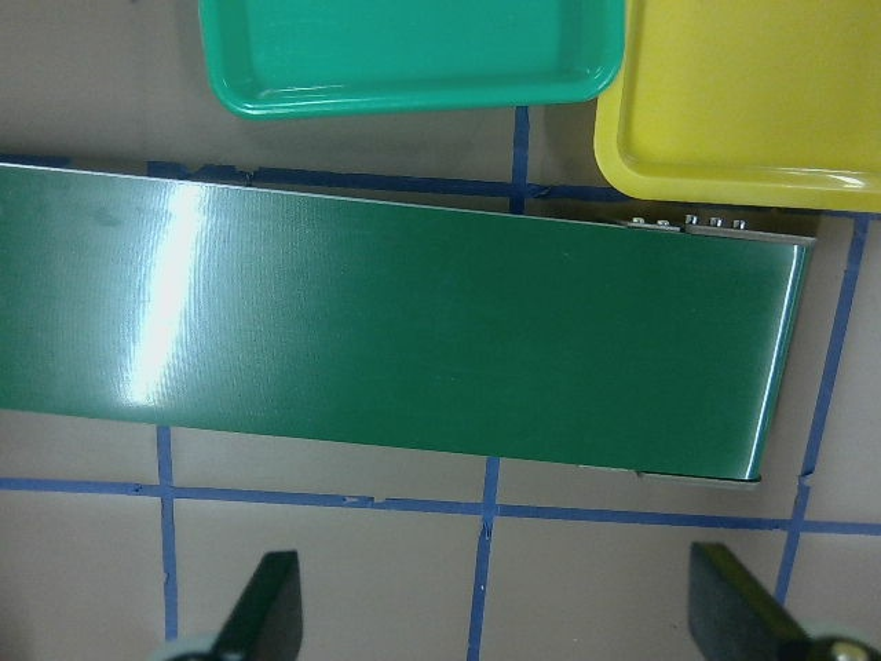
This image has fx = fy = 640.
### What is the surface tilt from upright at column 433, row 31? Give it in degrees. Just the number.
89

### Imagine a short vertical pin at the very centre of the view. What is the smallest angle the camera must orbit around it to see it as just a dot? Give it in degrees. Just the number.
14

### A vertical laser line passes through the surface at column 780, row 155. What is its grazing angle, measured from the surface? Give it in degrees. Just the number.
90

